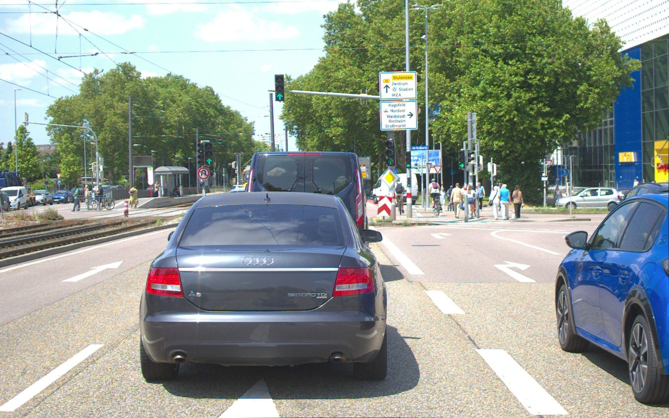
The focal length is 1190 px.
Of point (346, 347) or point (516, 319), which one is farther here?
point (516, 319)

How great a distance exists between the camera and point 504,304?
15139mm

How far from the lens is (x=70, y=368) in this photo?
9.67 m

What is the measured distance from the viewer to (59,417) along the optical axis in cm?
769

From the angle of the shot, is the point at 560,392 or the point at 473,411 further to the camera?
the point at 560,392

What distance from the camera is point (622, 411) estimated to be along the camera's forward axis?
8.00 meters

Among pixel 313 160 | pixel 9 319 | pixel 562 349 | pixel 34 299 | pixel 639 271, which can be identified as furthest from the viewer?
pixel 313 160

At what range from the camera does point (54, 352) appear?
1074cm

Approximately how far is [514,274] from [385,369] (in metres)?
11.7

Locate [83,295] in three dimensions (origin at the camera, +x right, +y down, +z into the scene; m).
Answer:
(-3.37, 1.22, 16.19)

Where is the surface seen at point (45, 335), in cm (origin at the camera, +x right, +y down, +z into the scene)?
(-284, 129, 1185)

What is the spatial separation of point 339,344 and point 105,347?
3637mm

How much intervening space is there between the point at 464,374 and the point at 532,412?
1645 mm

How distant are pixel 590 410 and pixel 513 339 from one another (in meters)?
3.62

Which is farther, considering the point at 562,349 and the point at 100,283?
the point at 100,283

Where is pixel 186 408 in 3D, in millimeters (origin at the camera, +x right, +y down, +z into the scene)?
(-984, 1369, 8064)

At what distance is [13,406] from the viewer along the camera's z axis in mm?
8028

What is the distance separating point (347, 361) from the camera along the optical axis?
8152 millimetres

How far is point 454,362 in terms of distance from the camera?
10141mm

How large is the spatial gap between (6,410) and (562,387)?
3.92 meters

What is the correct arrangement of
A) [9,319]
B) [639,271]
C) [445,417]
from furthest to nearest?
[9,319] → [639,271] → [445,417]

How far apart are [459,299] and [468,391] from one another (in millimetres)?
6865

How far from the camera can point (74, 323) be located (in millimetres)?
12839
